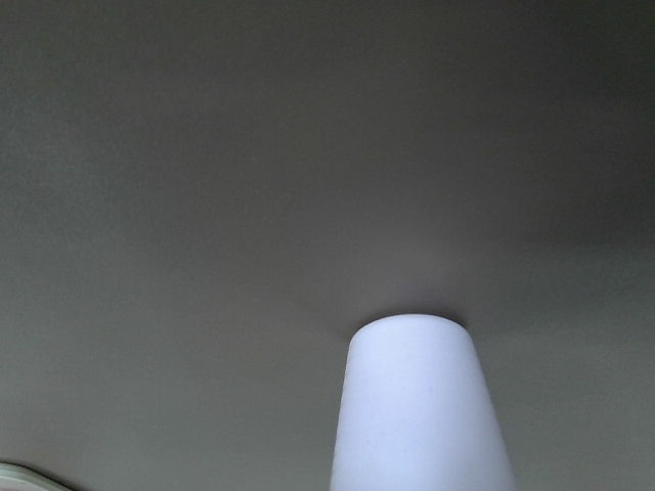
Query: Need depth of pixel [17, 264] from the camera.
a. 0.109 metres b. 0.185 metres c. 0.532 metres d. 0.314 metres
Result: b
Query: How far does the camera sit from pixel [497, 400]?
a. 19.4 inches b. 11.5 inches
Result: b
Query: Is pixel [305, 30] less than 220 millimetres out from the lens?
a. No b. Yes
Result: b
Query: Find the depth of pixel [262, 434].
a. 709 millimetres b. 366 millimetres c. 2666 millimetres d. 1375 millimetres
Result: b
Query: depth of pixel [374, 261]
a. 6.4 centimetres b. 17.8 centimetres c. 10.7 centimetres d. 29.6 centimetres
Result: b
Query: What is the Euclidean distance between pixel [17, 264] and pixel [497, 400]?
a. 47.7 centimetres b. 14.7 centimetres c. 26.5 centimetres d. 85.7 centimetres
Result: c
